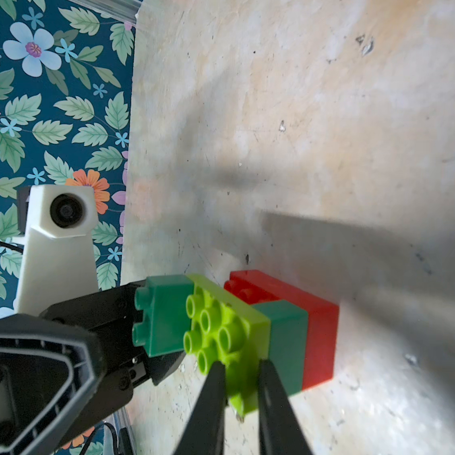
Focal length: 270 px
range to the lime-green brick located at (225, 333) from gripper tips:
0.8 in.
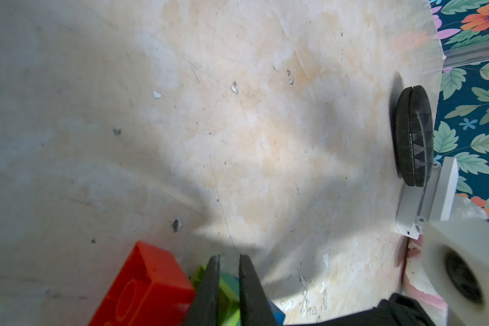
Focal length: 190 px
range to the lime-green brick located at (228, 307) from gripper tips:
1.3 in.
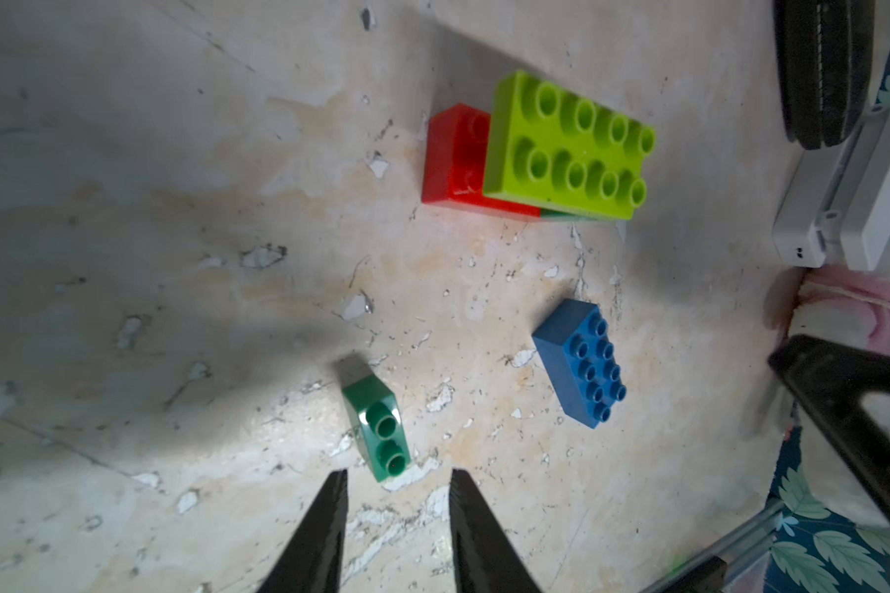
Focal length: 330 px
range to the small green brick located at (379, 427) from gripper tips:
1.1 in.
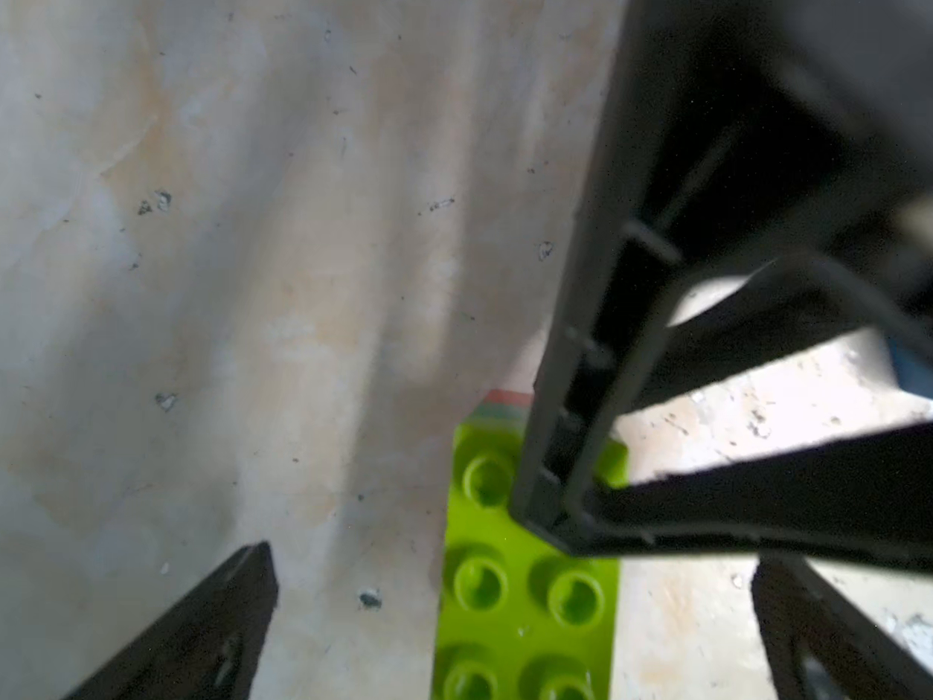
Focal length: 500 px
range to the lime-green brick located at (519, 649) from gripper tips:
0.5 in.
